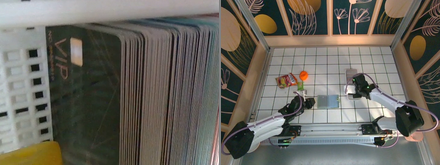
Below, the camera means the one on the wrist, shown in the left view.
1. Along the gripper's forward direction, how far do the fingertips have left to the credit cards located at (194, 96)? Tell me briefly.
Approx. 2.0 cm.
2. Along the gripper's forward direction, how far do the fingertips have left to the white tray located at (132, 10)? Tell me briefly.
Approx. 2.7 cm.
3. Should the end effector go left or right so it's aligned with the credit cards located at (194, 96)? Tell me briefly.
From what I can see, right.
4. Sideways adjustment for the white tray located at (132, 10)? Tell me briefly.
I'd say 0.7 cm left.
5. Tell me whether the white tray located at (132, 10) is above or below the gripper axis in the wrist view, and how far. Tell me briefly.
I'd say 4.8 cm up.
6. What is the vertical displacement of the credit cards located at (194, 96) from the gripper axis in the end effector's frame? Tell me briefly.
That's 1.2 cm up, gripper frame.
